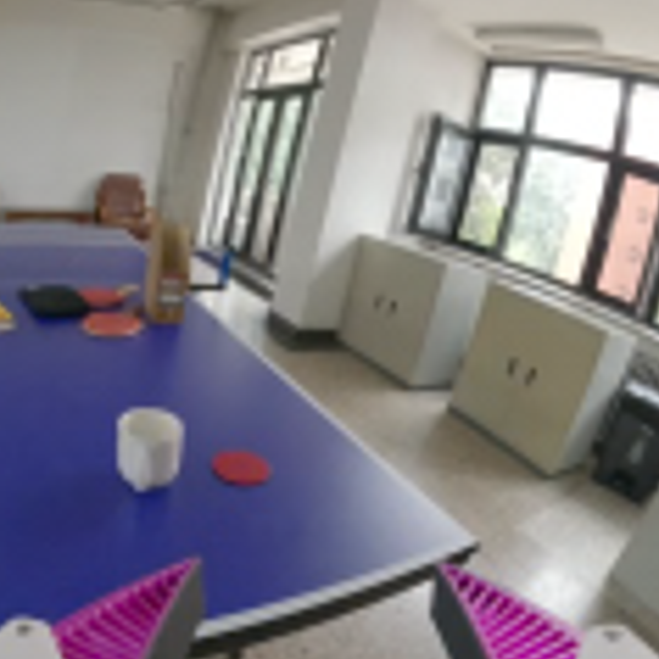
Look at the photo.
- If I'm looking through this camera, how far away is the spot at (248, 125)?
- about 5.83m
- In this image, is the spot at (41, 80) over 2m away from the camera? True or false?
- true
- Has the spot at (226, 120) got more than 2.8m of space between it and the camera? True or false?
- true
